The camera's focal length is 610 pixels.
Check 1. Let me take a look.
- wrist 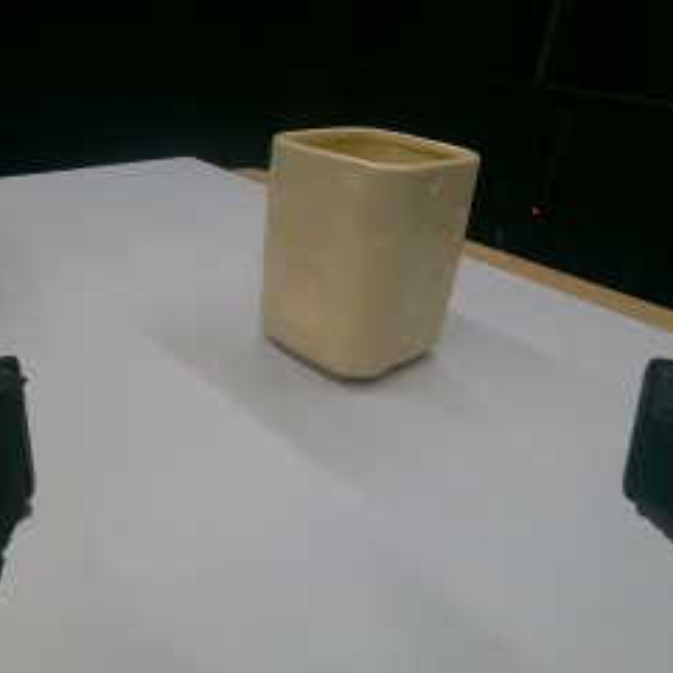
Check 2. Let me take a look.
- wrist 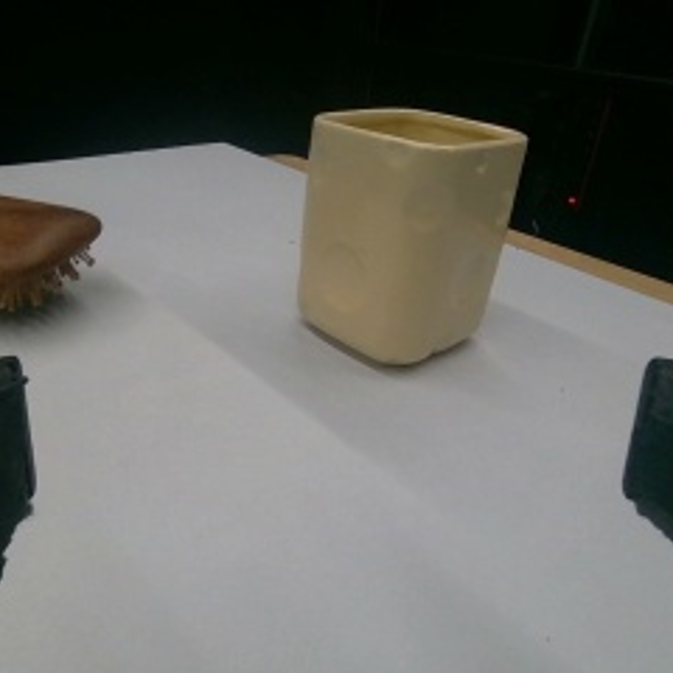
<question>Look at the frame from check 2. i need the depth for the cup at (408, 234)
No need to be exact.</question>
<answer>~27 centimeters.</answer>
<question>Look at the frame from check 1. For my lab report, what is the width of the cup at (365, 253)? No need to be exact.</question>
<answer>~10 centimeters.</answer>
